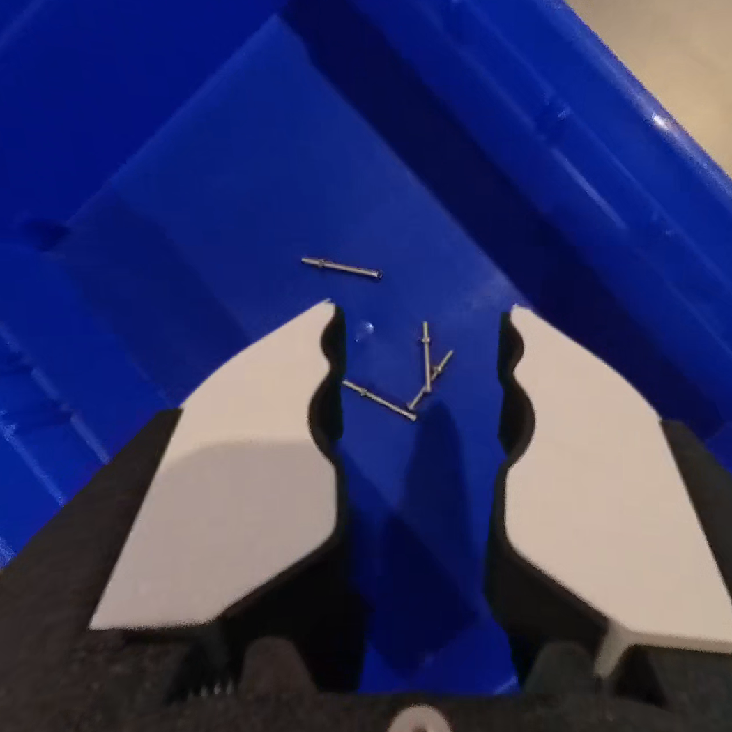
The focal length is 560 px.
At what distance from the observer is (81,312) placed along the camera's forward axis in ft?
0.891

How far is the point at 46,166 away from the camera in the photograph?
244mm

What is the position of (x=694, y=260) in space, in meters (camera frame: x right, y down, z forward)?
(0.098, -0.031, 0.155)

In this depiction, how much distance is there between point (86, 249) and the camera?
27.6 centimetres

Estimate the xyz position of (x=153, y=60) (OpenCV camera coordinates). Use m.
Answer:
(-0.083, -0.123, 0.233)

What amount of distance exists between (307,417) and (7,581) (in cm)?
4.3

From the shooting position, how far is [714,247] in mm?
142

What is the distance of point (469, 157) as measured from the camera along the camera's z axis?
0.769 feet

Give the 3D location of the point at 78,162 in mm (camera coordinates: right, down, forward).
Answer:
(-120, -88, 252)

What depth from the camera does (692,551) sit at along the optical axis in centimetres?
6.8

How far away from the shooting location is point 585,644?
63 millimetres

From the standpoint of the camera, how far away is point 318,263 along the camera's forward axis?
0.247m

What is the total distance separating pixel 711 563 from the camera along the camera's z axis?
66 mm
